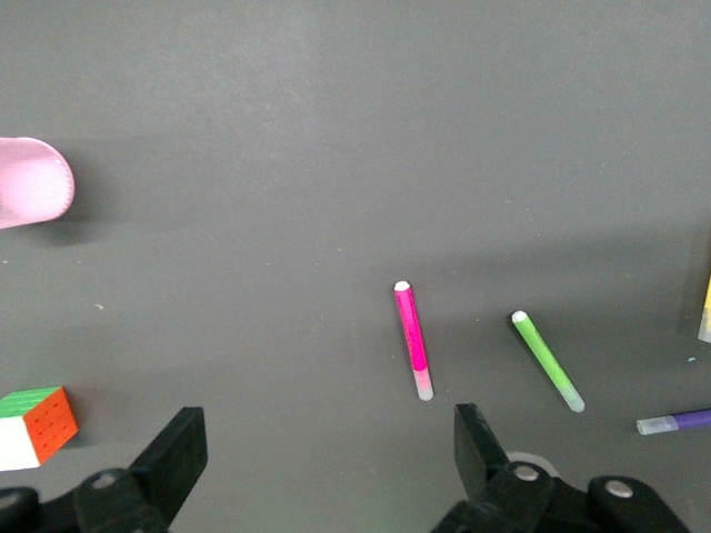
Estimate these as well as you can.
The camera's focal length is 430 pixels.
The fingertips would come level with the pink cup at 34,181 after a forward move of 22 cm.
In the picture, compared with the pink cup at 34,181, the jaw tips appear lower.
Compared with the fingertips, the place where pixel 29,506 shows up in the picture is lower.
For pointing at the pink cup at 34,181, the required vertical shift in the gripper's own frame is up.
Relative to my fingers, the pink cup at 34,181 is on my left.
